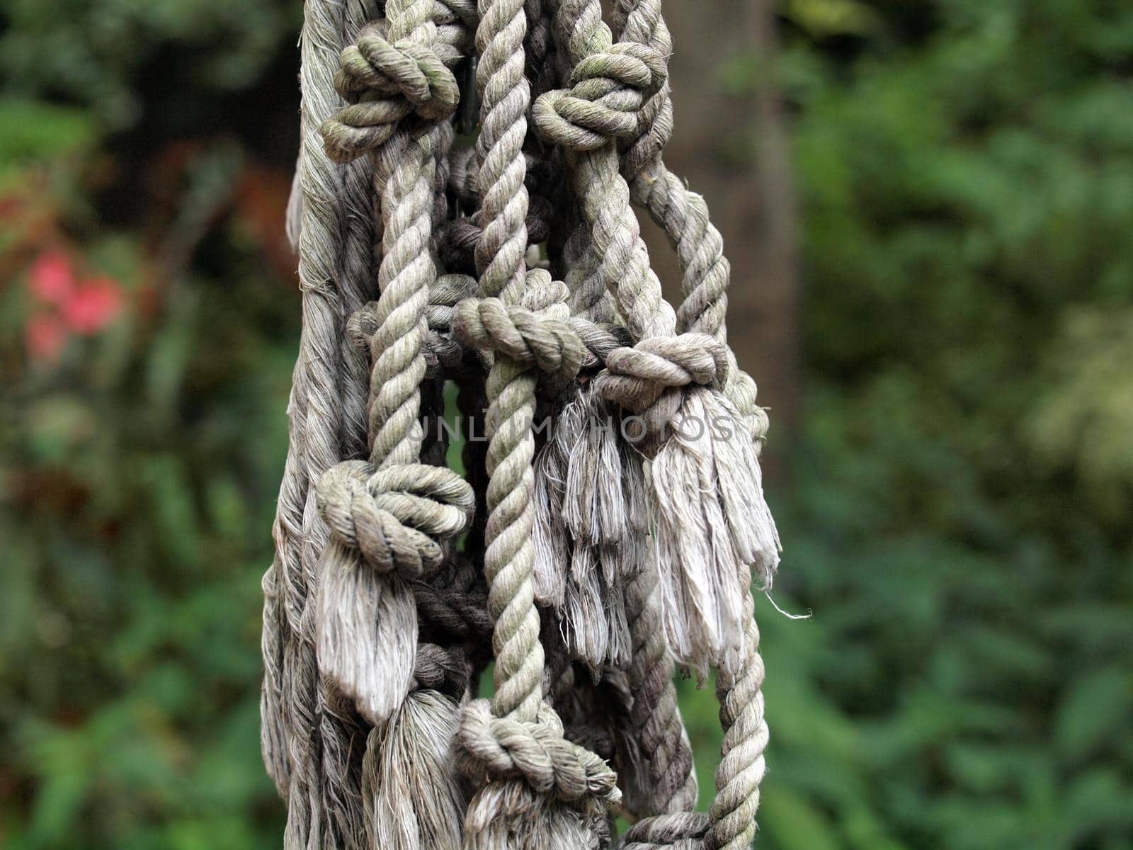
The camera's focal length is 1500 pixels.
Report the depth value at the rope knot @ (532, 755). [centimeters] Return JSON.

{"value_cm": 53.2}

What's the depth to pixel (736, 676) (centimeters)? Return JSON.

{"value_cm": 57.8}

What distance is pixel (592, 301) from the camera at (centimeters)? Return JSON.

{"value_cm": 61.2}

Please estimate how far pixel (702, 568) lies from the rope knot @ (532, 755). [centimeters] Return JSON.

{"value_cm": 9.2}

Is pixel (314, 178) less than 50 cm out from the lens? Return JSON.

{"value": false}

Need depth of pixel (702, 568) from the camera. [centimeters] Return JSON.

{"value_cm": 55.5}

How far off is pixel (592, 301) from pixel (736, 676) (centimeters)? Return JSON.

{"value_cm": 16.1}

